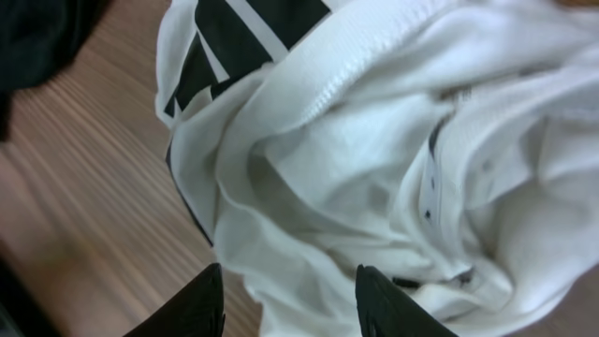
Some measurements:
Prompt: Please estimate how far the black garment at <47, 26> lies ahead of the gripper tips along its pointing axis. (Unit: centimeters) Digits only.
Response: 21.1

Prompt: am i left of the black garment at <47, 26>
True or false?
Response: False

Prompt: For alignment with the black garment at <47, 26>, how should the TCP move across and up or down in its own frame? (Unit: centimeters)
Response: 21.5 left, 7.4 up

